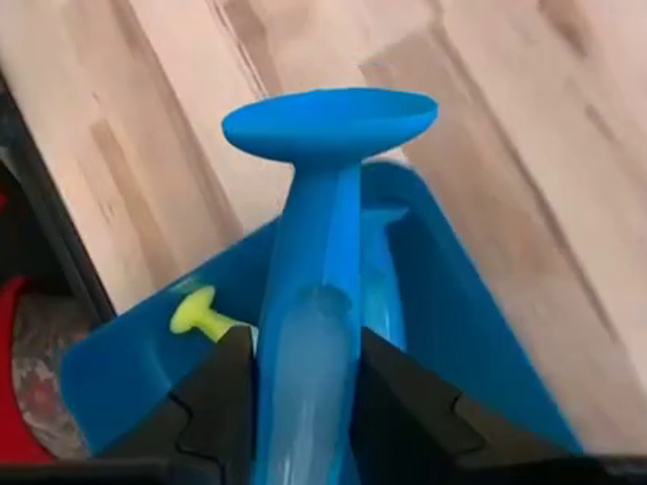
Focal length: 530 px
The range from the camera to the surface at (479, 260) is 25.2 centimetres.
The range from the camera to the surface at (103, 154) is 29.2 centimetres.
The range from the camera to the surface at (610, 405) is 24.7 centimetres.
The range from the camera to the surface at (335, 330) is 8.8 centimetres.
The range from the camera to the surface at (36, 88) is 29.8 centimetres.
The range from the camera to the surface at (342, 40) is 25.5 centimetres.
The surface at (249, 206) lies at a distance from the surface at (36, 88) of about 15.3 centimetres.
